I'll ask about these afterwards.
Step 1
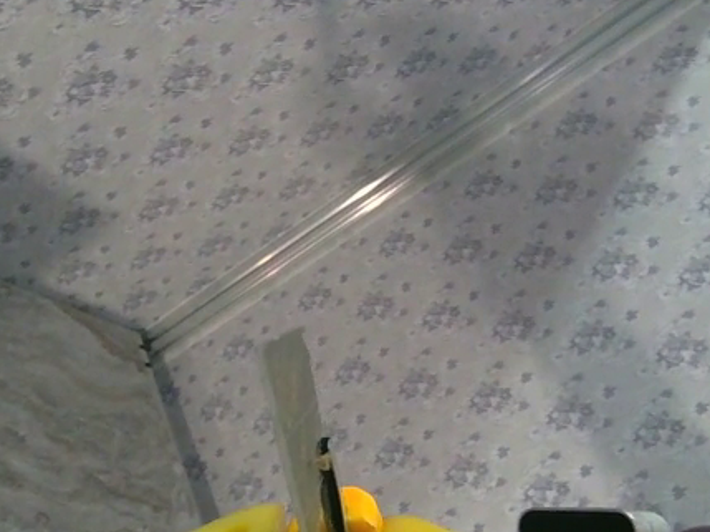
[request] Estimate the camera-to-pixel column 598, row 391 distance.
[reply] Approx. 70.2 cm.
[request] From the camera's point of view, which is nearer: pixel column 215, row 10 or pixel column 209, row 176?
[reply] Pixel column 215, row 10.
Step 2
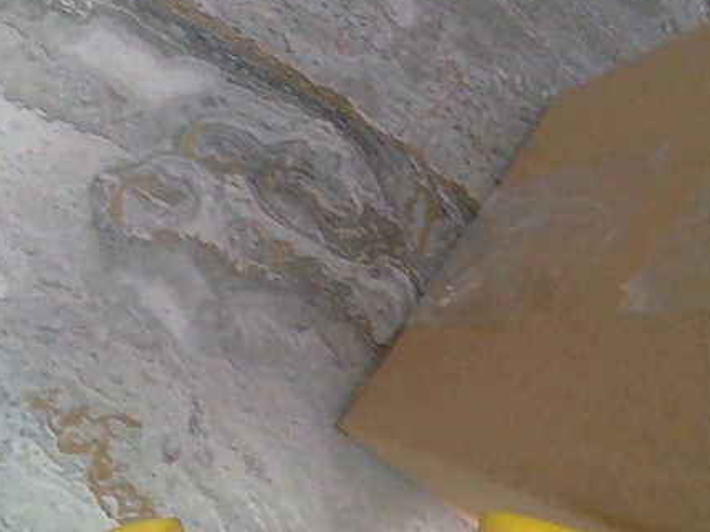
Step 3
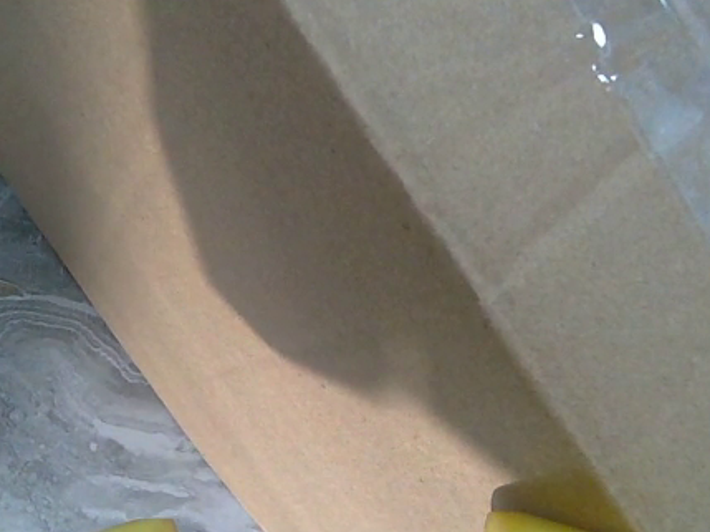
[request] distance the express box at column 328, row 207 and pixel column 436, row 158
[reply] Approx. 1.5 cm.
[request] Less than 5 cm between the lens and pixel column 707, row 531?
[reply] No.
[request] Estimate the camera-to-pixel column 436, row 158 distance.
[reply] Approx. 6.9 cm.
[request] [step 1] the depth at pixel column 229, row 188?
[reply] Approx. 76.0 cm.
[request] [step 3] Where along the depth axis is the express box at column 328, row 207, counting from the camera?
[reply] Approx. 7.8 cm.
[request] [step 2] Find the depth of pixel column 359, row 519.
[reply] Approx. 18.7 cm.
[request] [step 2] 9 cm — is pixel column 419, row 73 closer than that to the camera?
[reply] No.
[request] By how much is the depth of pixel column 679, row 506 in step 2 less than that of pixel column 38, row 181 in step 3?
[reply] 8.1 cm.
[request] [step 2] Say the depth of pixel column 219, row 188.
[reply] Approx. 18.0 cm.
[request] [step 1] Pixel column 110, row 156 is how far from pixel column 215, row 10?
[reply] Approx. 18.1 cm.
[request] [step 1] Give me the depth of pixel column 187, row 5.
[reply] Approx. 55.8 cm.
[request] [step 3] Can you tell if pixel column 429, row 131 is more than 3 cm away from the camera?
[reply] Yes.
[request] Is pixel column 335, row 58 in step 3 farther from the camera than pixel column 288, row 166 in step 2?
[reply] No.
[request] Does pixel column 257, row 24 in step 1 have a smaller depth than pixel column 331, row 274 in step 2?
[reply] No.
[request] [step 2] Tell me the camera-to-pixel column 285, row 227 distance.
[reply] Approx. 18.6 cm.
